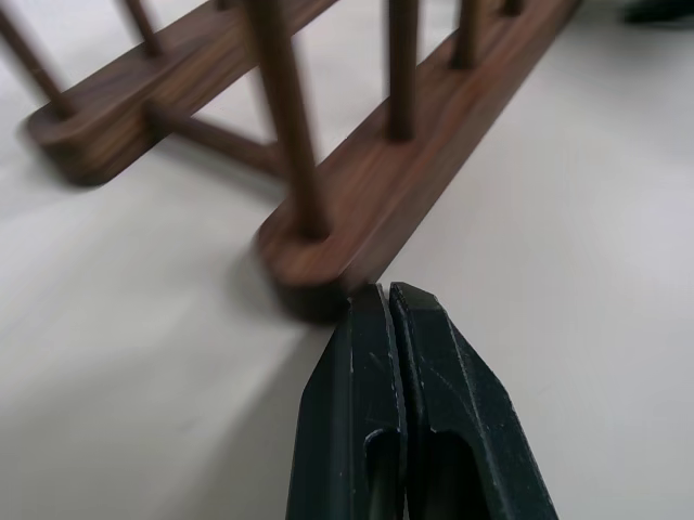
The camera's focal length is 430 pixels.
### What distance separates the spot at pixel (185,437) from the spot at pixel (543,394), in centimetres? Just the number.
7.4

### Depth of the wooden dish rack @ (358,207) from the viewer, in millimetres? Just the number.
102

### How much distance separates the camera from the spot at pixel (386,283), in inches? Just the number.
4.2

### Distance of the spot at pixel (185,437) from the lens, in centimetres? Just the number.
8.9

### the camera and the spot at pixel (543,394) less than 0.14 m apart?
Yes.

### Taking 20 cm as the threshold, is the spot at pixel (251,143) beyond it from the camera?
No.

